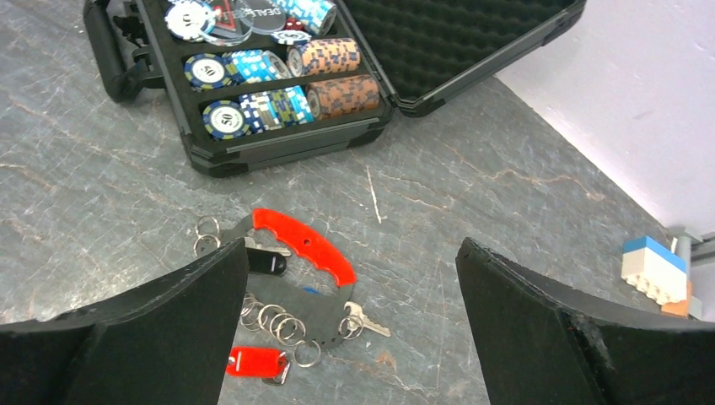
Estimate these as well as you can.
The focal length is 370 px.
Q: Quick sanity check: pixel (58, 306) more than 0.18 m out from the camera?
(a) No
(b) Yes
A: b
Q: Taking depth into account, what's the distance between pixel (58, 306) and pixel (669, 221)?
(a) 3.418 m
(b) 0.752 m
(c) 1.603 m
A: b
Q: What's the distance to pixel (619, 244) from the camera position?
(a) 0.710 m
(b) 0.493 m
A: b
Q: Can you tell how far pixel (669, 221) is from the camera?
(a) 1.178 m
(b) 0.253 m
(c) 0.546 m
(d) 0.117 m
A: c
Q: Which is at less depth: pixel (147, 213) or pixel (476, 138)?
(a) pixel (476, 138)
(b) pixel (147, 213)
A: b
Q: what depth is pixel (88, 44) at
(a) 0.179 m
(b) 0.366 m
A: b
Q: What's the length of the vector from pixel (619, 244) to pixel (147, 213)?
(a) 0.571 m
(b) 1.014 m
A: a
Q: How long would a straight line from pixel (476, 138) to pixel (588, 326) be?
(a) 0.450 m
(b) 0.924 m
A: a
